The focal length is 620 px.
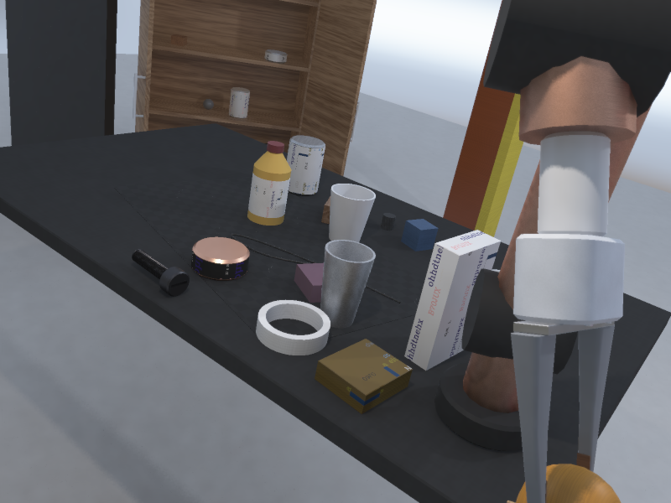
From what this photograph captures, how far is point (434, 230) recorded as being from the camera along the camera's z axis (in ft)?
3.77

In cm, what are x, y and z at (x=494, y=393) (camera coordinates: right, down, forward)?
(17.5, 15.7, 68.7)

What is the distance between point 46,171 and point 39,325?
852mm

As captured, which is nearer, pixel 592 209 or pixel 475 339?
pixel 592 209

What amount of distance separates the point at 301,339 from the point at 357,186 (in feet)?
1.41

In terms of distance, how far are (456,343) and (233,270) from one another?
1.101ft

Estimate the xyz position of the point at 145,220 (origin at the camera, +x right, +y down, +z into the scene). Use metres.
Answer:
(-0.323, -0.053, 1.060)

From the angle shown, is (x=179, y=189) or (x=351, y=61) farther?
(x=351, y=61)

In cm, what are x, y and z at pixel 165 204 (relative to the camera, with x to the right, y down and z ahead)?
(-30.9, -8.6, 113.6)

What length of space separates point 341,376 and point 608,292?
0.38 metres

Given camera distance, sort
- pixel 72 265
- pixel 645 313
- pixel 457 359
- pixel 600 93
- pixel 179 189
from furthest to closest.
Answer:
pixel 72 265
pixel 179 189
pixel 645 313
pixel 457 359
pixel 600 93

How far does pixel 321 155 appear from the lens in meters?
1.28

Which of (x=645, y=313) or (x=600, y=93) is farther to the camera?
(x=645, y=313)

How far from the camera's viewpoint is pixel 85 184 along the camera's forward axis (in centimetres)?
115.1

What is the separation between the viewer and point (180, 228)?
1.05m

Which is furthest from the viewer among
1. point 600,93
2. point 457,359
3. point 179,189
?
point 179,189

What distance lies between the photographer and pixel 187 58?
8.204ft

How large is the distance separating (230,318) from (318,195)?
53.7 centimetres

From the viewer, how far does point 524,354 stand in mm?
360

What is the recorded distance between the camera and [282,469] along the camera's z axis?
152.1 cm

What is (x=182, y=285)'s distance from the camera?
85.7 cm

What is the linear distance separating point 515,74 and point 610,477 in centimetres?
162.8

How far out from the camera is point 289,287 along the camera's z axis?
937 mm
